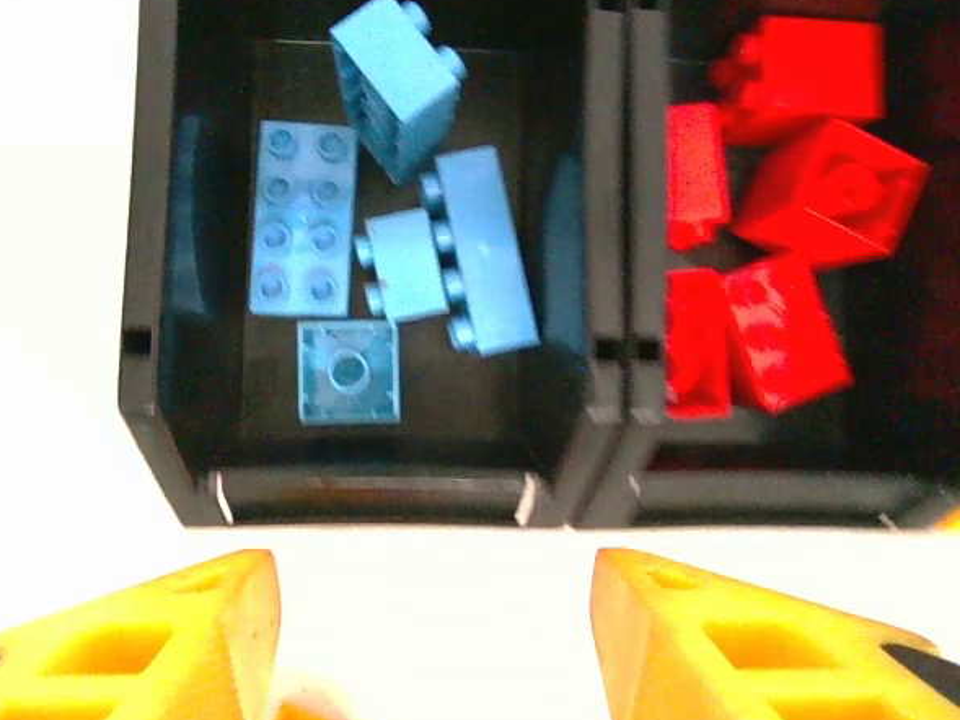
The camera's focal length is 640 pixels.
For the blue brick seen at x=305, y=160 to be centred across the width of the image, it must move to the right.
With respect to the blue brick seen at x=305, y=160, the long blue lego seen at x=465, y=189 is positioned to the right in the frame.
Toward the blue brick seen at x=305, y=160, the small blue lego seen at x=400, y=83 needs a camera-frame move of 3.3 cm left, 0.8 cm down and 4.2 cm forward.
